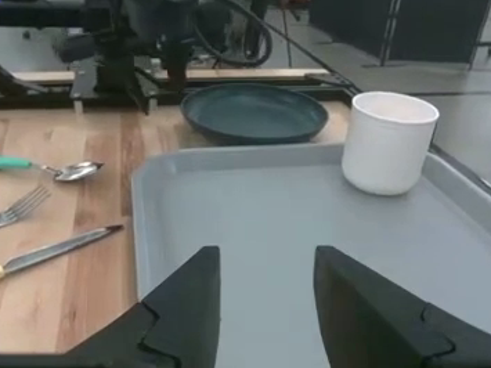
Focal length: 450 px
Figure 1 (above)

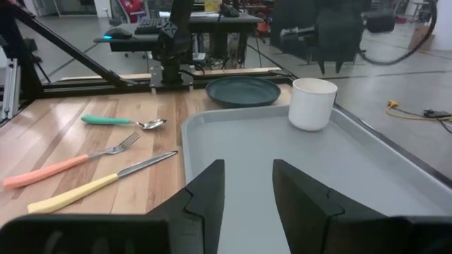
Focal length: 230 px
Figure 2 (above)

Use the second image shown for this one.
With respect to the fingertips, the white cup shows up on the right side of the frame.
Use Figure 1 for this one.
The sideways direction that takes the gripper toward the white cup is right.
